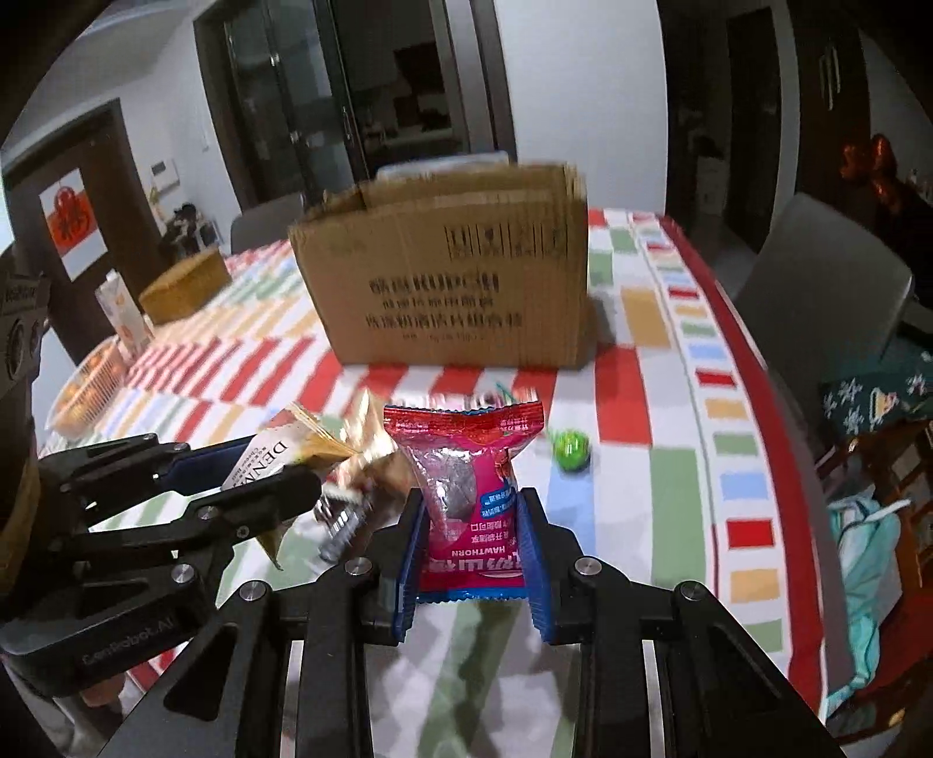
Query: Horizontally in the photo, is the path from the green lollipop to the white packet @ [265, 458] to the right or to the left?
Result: Left.
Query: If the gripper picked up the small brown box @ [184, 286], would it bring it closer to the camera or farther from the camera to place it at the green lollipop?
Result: Closer.
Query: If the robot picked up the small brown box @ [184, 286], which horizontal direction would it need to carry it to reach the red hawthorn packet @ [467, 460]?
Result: Right.
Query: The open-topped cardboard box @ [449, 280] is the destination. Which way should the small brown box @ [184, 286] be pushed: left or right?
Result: Right.
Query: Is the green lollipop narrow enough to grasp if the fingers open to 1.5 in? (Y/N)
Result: Y.
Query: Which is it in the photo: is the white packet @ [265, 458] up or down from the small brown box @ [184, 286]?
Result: Down.
